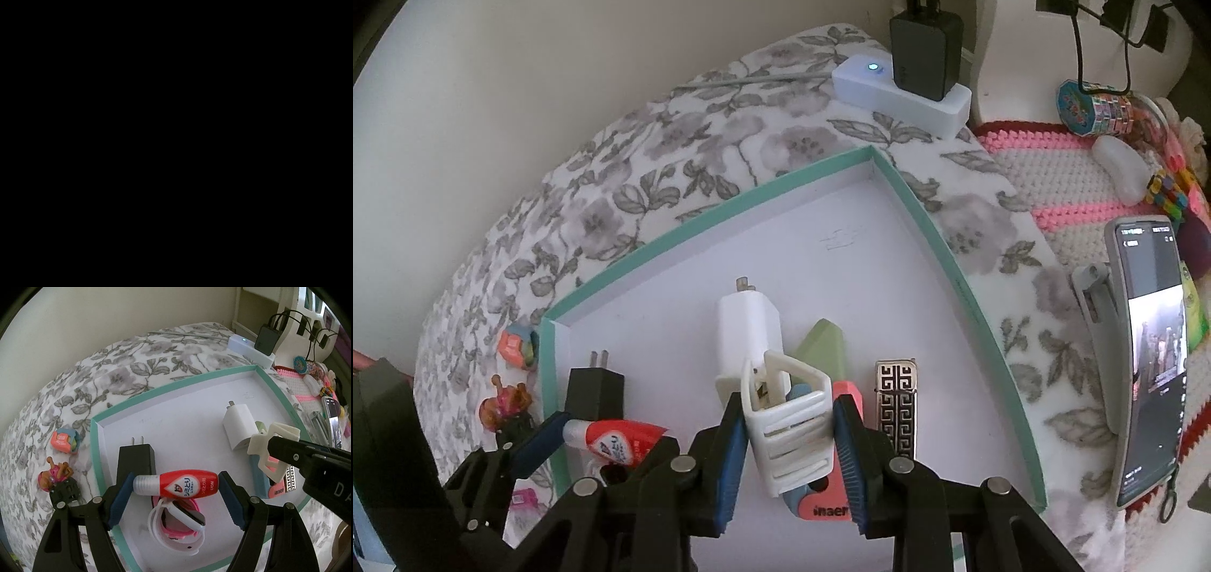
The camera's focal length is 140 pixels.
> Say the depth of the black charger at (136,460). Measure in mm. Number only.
138
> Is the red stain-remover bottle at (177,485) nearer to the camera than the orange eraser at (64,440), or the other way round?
red stain-remover bottle
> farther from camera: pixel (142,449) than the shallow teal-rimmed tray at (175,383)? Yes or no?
no
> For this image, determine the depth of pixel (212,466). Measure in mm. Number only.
156
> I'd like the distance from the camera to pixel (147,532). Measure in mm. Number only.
131
